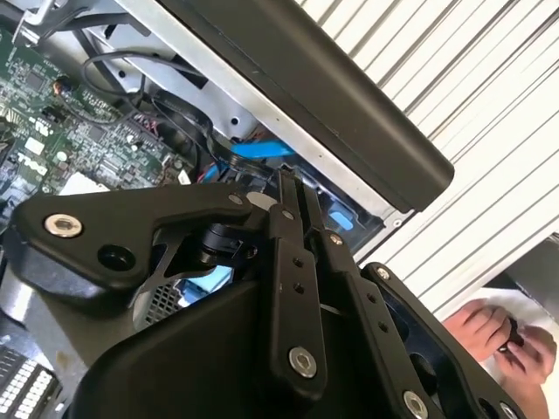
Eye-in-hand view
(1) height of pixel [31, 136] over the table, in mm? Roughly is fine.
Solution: 17
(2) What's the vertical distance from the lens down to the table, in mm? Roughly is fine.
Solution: 328
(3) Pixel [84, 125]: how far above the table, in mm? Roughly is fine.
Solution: 15
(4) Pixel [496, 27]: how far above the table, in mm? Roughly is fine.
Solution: 0
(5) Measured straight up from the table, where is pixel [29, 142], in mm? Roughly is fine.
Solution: 17
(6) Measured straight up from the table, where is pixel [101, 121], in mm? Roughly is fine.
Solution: 15
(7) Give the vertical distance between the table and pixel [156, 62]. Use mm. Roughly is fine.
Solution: 91
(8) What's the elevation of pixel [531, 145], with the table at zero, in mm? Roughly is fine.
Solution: 0
